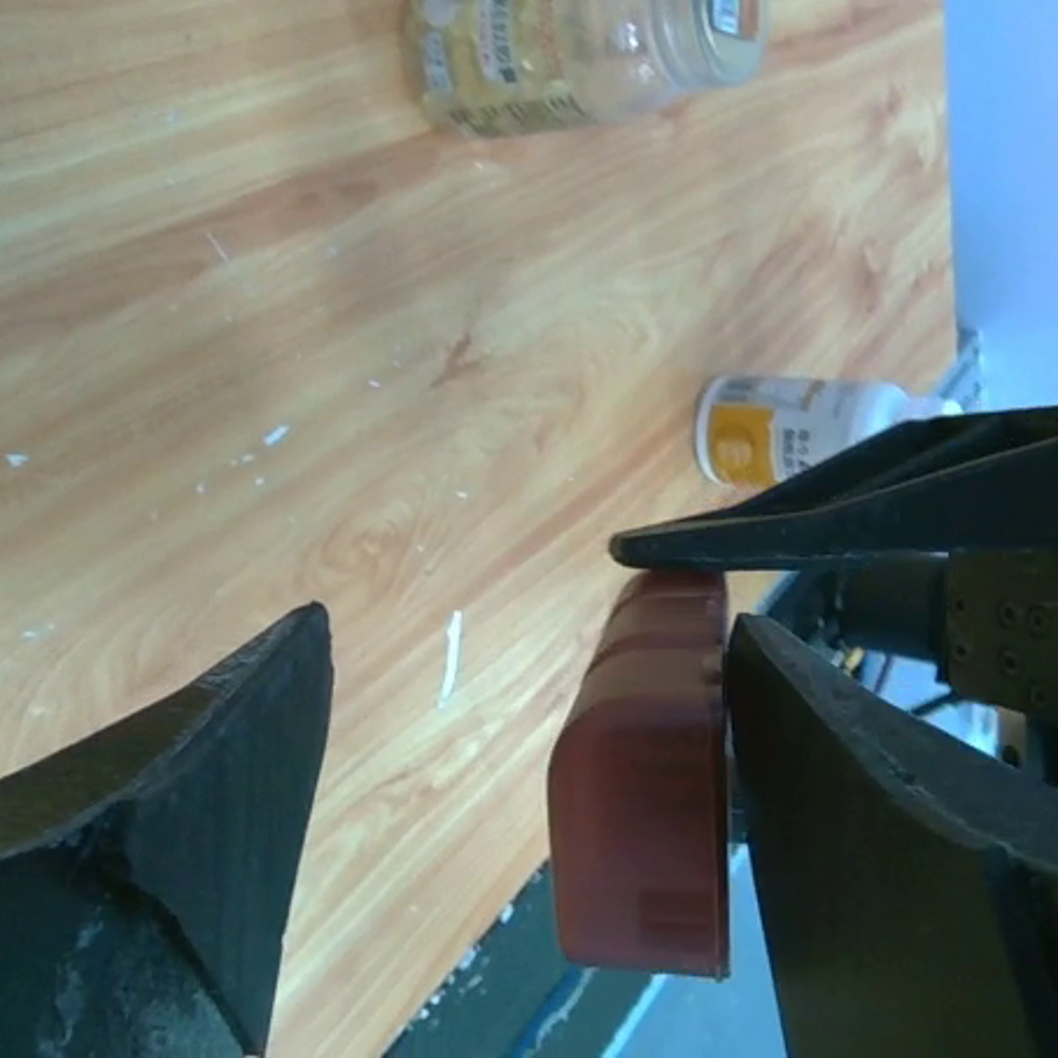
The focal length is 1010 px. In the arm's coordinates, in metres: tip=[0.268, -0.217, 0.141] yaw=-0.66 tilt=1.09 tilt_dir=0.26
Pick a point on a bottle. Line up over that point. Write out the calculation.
Bottle: pixel (572, 31)
Going straight down, the gripper lands at: (528, 626)
Error right in the image ≈ 0.101 m
Error up in the image ≈ 0.129 m
Image right, in the arm's axes = (cos(yaw), sin(yaw)) = (cos(-0.66), sin(-0.66)) = (0.790, -0.613)
Image up, in the arm's axes = (-sin(yaw), cos(yaw)) = (0.613, 0.790)
Move = error right * image right + error up * image up = 0.101 * (0.790, -0.613) + 0.129 * (0.613, 0.790) = (0.159, 0.040) m
Goal = tip + move = (0.268, -0.217) + (0.159, 0.040) = (0.427, -0.177) m
Length of the move = sqrt(0.159^2 + 0.040^2) = 0.164 m
Lined up before moving (within 0.02 m)? 0.164 >= 0.02, so no
